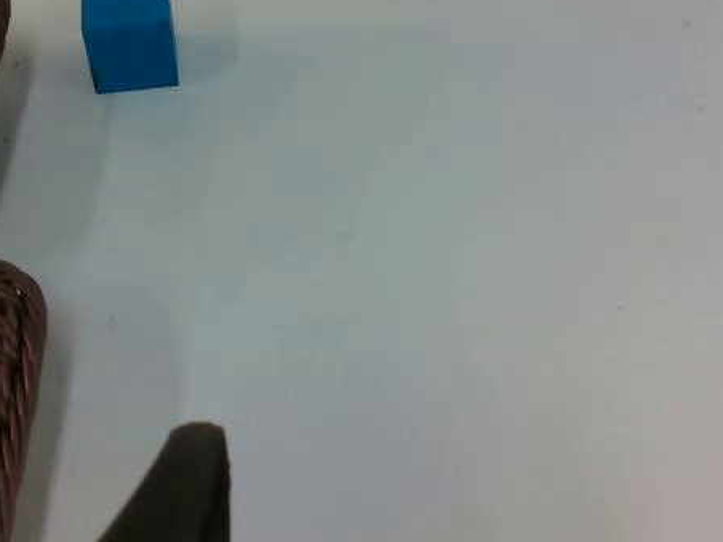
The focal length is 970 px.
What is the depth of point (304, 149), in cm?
53.7
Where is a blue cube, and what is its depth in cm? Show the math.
Position in the image: (130, 31)
Endpoints: (84, 35), (173, 25)
Size in pixels = √((173 - 84)² + (35 - 25)²) = 90 px
Physical size ≈ 4.9 cm
Depth = focal length · physical size / size in pixels = 970 · 4.9 / 90 = 52.8 cm
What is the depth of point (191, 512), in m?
0.092
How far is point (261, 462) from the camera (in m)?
0.416
